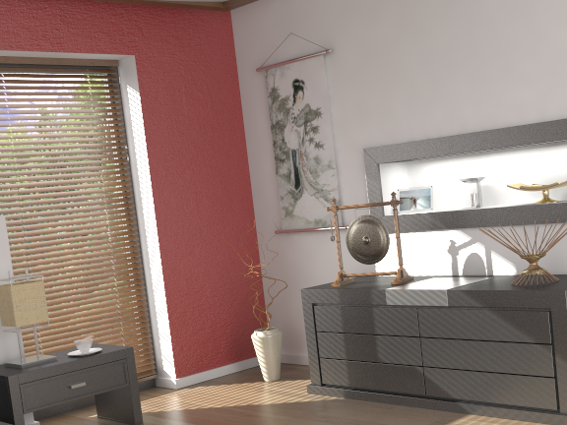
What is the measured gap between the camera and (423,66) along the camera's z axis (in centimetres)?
486

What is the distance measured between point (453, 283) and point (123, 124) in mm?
2465

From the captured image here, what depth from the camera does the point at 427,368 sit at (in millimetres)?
4311

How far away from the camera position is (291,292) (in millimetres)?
5870

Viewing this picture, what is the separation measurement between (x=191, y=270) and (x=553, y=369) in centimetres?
265

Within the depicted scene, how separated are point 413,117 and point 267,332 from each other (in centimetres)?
159

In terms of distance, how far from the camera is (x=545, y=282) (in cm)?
401

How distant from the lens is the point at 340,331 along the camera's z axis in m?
4.75

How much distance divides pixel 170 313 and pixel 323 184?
1.27 metres

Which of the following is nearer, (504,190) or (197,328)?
(504,190)

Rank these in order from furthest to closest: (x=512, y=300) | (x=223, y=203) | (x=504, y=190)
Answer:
(x=223, y=203) > (x=504, y=190) > (x=512, y=300)

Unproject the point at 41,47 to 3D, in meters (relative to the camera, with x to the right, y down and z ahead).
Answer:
(-1.36, -0.93, 5.12)

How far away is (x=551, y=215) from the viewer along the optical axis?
4.32 meters

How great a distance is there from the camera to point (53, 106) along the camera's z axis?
533 cm

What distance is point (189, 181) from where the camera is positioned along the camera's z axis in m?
5.73

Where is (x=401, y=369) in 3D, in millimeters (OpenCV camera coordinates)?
(607, 811, 4445)

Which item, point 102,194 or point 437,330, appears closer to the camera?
point 437,330

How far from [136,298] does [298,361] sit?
1156mm

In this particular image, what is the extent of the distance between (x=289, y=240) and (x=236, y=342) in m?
0.79

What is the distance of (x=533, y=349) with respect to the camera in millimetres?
3839

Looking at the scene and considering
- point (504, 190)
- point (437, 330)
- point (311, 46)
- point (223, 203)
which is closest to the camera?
point (437, 330)

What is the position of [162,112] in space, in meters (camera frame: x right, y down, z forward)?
(-0.76, -0.63, 5.64)

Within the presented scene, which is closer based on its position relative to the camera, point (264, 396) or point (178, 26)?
point (264, 396)
